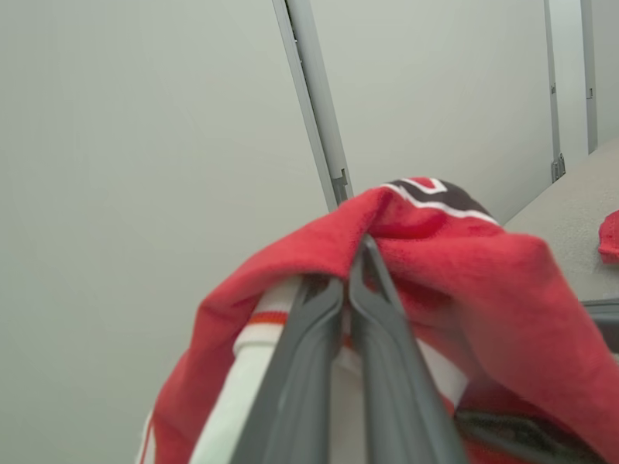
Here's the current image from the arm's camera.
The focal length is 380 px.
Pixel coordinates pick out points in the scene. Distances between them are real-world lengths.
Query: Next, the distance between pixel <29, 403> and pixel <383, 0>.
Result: 90.1 centimeters.
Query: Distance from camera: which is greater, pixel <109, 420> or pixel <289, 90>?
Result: Pixel <289, 90>.
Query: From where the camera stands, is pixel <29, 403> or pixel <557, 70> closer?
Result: Pixel <29, 403>.
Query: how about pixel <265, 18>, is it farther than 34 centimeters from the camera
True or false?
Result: True.
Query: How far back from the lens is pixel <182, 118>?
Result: 56.5 centimeters.
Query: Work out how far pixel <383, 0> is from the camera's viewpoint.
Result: 76.4 centimeters.
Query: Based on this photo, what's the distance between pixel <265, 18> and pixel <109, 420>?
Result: 64.9 centimeters.
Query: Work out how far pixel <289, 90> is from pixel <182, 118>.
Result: 19.6 centimeters.
